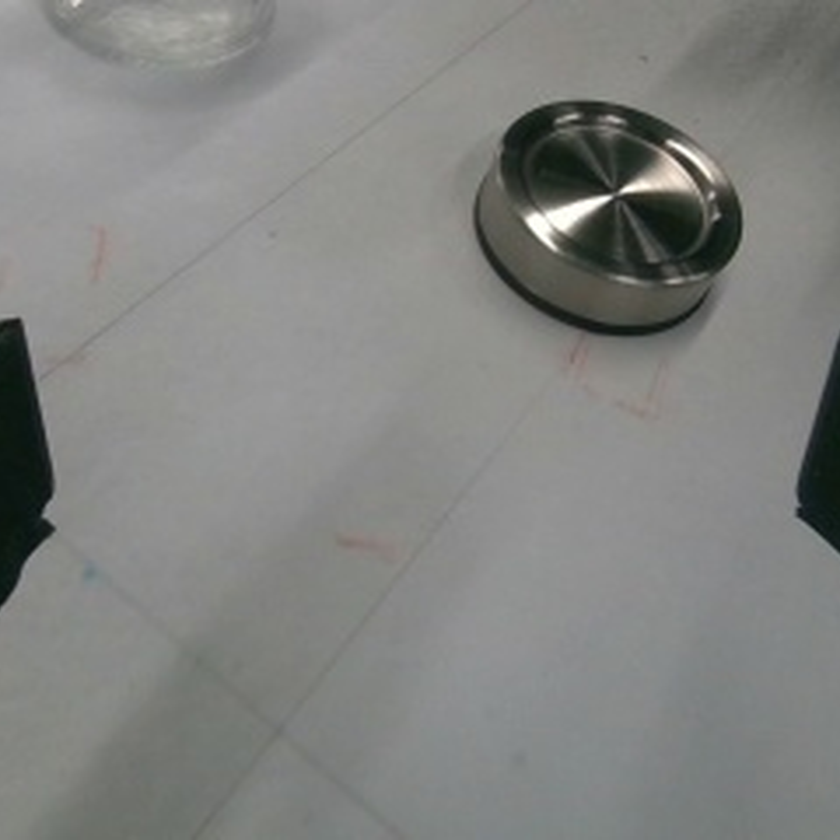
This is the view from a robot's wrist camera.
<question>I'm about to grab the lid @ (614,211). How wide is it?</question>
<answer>roughly 0.067 metres</answer>
